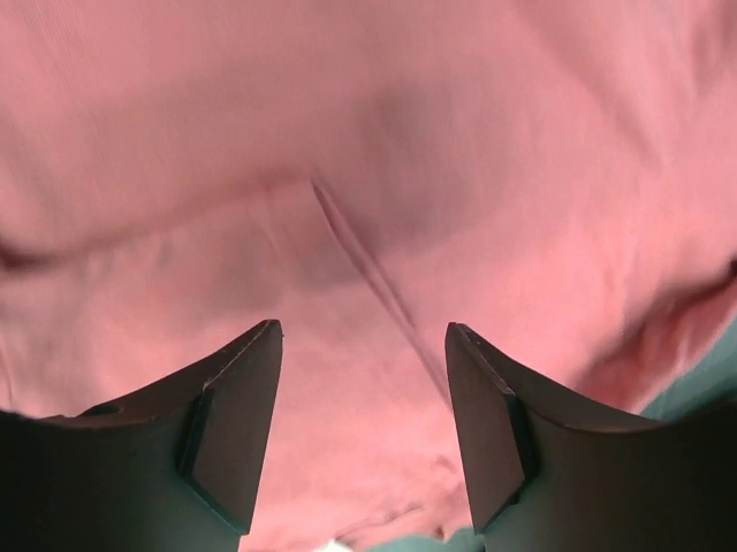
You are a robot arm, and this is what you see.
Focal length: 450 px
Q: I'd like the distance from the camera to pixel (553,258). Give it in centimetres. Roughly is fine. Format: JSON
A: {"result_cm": 21}
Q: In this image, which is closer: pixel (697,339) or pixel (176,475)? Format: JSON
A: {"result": "pixel (176,475)"}
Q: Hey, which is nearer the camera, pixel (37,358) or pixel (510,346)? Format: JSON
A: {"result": "pixel (37,358)"}
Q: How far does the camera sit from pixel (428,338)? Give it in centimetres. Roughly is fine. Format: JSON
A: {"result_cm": 21}
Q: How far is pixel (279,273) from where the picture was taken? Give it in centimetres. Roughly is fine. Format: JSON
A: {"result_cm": 16}
